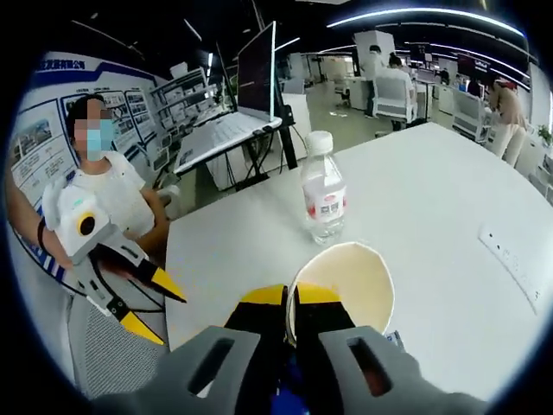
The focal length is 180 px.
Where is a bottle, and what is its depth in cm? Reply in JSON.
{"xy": [323, 185], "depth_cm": 21.1}
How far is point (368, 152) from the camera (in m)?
0.493
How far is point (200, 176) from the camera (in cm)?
241.7
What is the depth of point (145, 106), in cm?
286.7
